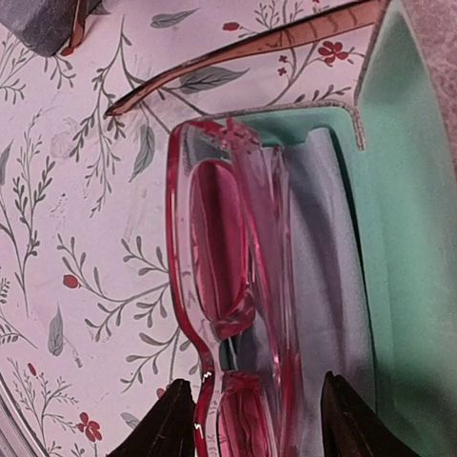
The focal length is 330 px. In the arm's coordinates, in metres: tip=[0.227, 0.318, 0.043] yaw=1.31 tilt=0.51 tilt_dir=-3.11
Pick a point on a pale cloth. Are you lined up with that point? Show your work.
Pale cloth: at (329, 277)
Spot straight below the gripper: (264, 372)
Offset right in the picture ≈ 0.023 m
Offset up in the picture ≈ 0.034 m
Picture right, in the arm's axes = (cos(yaw), sin(yaw)) = (cos(1.31), sin(1.31)) = (0.258, 0.966)
Picture up, in the arm's axes = (-sin(yaw), cos(yaw)) = (-0.966, 0.258)
Move = offset right × picture right + offset up × picture up = 0.023 × (0.258, 0.966) + 0.034 × (-0.966, 0.258) = (-0.027, 0.031) m
Target = tip + move = (0.227, 0.318) + (-0.027, 0.031) = (0.200, 0.349) m
Distance to move = √((-0.027)² + 0.031²) = 0.041 m
Lined up (within 0.02 m)? 0.041 ≥ 0.02, so no
